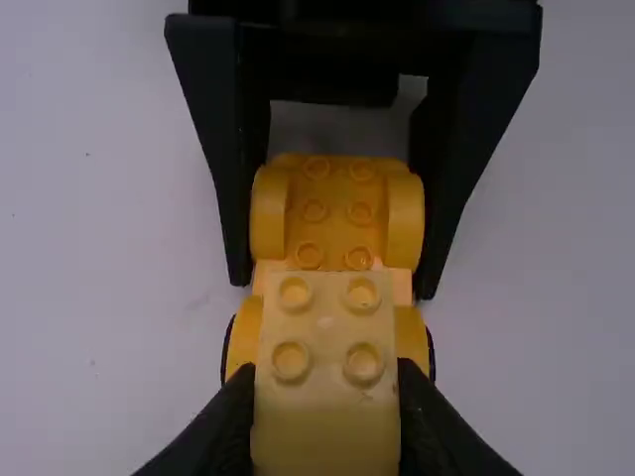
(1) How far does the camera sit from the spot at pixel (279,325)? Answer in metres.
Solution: Approximately 0.088 m.
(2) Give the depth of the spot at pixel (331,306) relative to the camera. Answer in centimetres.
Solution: Approximately 8.9 cm.
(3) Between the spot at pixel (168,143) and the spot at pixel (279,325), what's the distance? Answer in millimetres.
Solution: Approximately 120 mm.
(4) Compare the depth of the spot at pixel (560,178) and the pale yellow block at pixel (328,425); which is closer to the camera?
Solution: The pale yellow block at pixel (328,425).
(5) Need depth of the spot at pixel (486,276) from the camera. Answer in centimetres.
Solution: Approximately 14.6 cm.
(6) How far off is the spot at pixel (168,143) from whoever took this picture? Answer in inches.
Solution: Approximately 6.7 in.
